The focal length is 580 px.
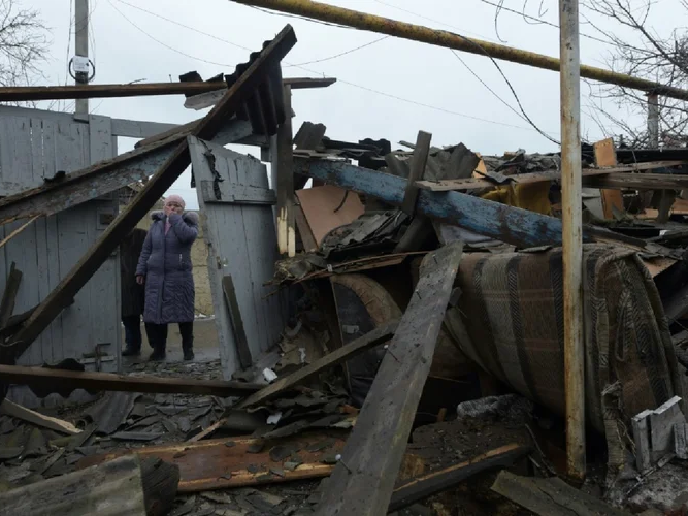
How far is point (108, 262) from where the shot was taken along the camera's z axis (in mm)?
5440

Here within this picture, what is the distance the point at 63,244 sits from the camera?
205 inches

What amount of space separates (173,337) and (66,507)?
6.05 m

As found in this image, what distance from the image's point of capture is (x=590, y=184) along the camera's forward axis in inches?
226

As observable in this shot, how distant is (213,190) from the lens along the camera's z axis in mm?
4614

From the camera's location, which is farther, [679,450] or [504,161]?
[504,161]

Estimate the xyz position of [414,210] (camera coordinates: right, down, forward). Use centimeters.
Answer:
(62, -42, 506)

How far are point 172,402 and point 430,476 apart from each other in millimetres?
2979

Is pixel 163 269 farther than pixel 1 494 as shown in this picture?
Yes

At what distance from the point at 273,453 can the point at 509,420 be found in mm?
1437

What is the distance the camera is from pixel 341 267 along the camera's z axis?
4926mm

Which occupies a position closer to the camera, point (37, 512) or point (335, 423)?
point (37, 512)

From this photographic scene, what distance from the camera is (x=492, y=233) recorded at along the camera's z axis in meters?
4.65

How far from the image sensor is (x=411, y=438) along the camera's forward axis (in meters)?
3.21

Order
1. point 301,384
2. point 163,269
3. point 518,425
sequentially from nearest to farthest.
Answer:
point 518,425 → point 301,384 → point 163,269

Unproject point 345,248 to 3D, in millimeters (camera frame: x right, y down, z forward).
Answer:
(10, -88, 5153)

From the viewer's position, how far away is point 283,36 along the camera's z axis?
4.56 metres

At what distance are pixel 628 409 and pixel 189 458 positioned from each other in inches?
97.5

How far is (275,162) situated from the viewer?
5.97 m

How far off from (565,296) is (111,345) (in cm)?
436

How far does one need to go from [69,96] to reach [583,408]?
4.90m

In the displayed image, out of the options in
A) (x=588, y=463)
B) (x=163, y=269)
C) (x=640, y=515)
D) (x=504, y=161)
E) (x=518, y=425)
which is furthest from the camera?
(x=504, y=161)

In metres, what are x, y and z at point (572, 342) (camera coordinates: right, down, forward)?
(0.98, 0.36, 2.47)
